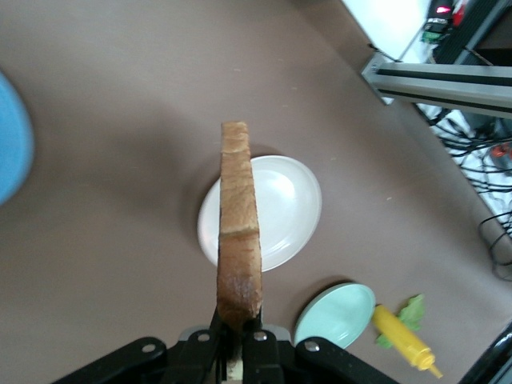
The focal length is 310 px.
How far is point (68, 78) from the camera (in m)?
0.330
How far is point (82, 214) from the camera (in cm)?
39.1
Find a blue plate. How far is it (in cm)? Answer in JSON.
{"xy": [337, 316], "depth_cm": 69.2}
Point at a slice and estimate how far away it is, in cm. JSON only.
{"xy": [238, 270], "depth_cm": 13.0}
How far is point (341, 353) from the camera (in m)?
0.106
